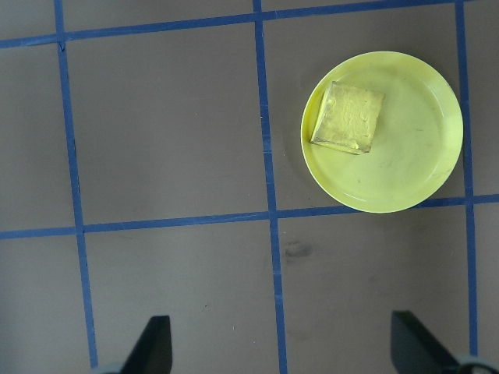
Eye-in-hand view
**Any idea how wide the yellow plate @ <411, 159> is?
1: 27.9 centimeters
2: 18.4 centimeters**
2

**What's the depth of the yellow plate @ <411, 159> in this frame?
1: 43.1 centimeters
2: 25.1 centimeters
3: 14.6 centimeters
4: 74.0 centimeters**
1

